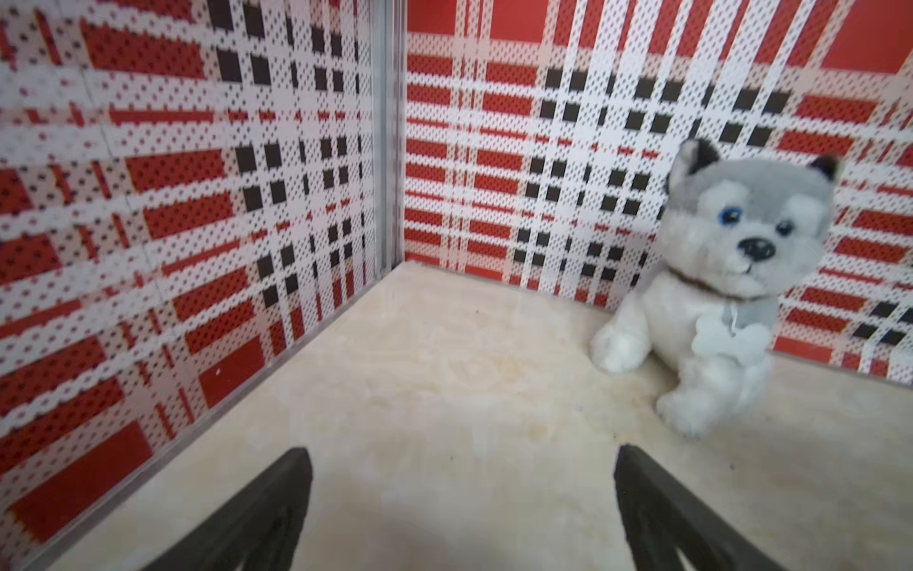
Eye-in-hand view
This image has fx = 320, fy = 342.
The husky plush located at (715, 287): how far in front of the fingers, along the direction the hand points? Reply in plain English.
6.7 inches or so.

How far should the hand move laterally to line up with the husky plush located at (715, 287)? Reply in plain English.
8.2 inches to the right, more or less.

